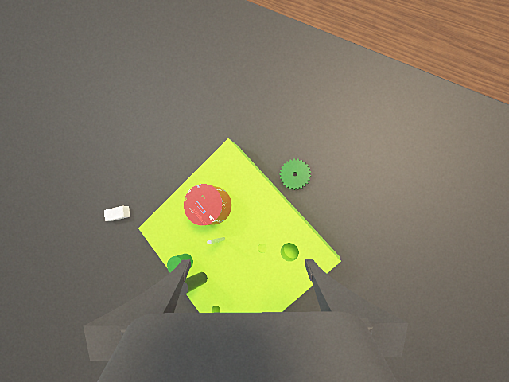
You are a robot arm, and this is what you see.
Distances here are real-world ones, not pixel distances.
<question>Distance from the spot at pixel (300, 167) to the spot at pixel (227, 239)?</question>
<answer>around 12.8 centimetres</answer>
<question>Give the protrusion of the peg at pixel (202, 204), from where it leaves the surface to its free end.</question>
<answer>around 3.2 centimetres</answer>
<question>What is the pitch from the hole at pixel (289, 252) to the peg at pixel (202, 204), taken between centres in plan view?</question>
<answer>around 11.0 centimetres</answer>
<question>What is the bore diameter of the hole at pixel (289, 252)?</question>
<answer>around 2.1 centimetres</answer>
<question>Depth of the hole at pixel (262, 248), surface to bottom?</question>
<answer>around 0.4 centimetres</answer>
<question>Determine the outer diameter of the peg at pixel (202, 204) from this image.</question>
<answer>around 4.8 centimetres</answer>
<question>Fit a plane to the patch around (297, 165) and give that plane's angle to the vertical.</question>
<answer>around 90°</answer>
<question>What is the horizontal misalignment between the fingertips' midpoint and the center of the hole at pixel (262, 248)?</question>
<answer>around 2.9 centimetres</answer>
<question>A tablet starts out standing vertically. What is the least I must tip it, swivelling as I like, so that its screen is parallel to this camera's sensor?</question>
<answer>around 74°</answer>
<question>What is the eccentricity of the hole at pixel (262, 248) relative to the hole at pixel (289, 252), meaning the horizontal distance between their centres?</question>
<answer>around 3.3 centimetres</answer>
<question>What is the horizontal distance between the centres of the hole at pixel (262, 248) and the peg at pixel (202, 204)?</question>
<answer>around 8.1 centimetres</answer>
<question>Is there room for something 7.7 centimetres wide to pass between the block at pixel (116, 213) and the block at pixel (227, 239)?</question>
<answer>no</answer>
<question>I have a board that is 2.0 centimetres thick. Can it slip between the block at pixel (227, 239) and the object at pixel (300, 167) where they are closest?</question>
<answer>no</answer>
